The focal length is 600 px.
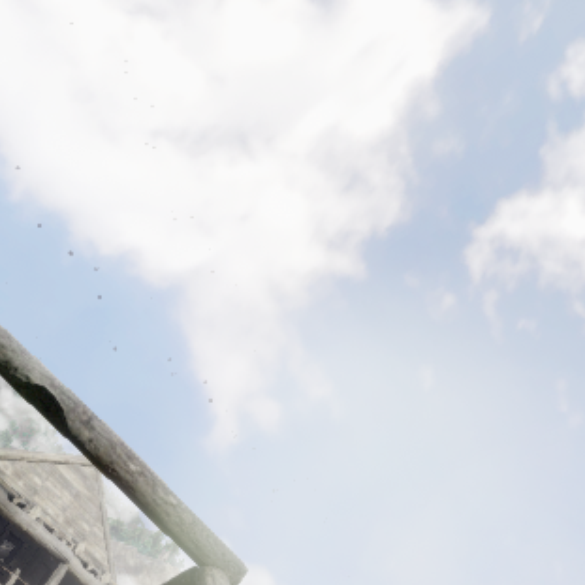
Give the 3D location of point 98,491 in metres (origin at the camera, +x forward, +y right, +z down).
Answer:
(25.56, -8.29, 8.71)

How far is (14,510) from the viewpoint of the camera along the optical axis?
2031 centimetres

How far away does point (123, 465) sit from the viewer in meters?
7.66

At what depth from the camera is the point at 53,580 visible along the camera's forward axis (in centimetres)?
2084

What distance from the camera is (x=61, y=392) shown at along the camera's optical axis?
7621 millimetres

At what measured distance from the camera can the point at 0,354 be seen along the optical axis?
7.42m

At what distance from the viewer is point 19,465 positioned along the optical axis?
76.4ft

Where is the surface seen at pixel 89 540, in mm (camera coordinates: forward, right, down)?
(24899, -8495, 10560)

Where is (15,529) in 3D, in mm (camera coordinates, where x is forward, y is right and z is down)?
(22291, -10318, 9002)

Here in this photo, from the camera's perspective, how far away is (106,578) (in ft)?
74.4

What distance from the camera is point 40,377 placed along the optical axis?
7.56 metres

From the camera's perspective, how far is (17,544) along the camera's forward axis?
22602mm
